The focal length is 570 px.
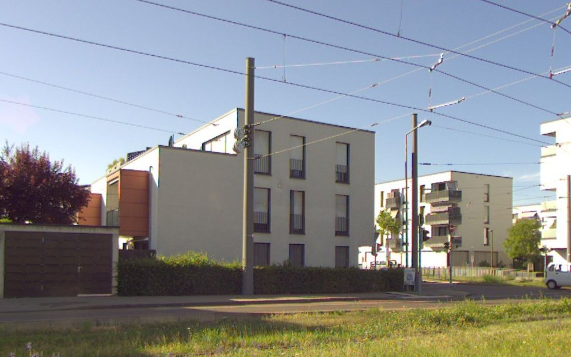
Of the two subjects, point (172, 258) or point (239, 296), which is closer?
point (239, 296)

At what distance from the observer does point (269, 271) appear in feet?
82.8

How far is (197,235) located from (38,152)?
9420mm

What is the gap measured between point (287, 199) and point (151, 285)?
10948 millimetres

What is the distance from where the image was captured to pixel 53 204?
2647 centimetres

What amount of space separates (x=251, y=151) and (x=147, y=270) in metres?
10.0

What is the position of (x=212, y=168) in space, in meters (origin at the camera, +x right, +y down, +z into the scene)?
(-3.68, -0.45, 28.49)

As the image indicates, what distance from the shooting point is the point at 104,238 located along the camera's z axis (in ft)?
70.4

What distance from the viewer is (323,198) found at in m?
32.3

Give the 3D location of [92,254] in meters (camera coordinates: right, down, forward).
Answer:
(-7.36, 2.76, 21.13)

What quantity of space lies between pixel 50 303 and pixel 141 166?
11.4 metres

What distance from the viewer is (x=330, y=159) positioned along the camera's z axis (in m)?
32.9

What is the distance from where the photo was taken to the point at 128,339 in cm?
953

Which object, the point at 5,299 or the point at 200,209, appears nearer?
the point at 5,299

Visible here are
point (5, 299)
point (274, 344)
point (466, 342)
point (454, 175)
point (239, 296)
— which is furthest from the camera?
point (454, 175)

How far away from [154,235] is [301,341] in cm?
1802

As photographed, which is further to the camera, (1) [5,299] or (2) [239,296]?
(2) [239,296]

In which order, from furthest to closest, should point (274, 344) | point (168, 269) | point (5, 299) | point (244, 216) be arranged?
1. point (244, 216)
2. point (168, 269)
3. point (5, 299)
4. point (274, 344)

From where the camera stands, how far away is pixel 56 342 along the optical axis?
29.8 ft

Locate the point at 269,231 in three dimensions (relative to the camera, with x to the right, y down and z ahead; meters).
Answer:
(-0.86, 2.69, 30.06)

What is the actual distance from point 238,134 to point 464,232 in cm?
5559

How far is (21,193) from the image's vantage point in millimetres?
25909

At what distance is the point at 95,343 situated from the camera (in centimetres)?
909
